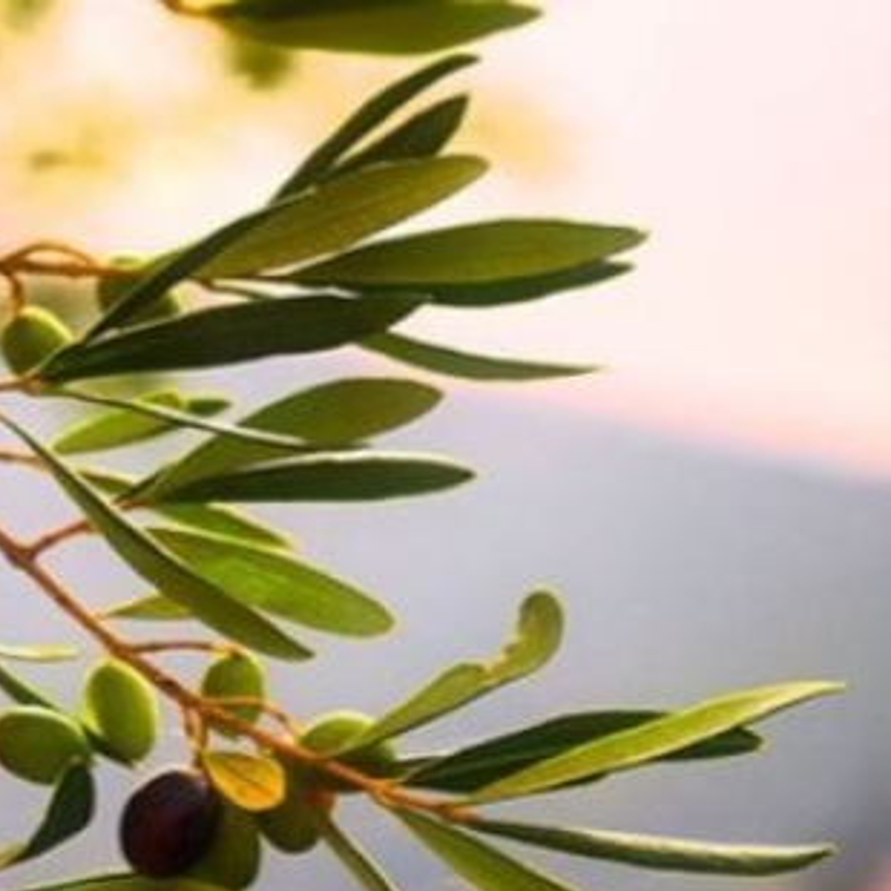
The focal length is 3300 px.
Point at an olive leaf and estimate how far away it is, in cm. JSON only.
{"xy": [228, 337], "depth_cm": 47.1}
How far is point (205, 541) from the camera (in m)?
0.51
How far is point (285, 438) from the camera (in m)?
0.49
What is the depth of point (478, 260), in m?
0.48
